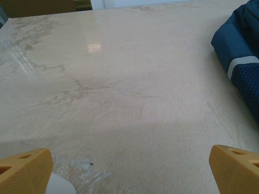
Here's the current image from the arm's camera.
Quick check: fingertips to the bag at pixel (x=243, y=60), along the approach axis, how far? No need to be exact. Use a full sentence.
Projected onto the approach axis, the distance from the fingertips to the bag at pixel (x=243, y=60) comes to 110 millimetres.
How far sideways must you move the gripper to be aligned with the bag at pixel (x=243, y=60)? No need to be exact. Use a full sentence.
Measured left/right from the fingertips, the bag at pixel (x=243, y=60) sits 126 millimetres right.
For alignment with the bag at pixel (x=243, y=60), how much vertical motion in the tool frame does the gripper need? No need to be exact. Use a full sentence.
Aligning the fingers with the bag at pixel (x=243, y=60), as seen in the wrist camera, takes a vertical move of 31 millimetres up.
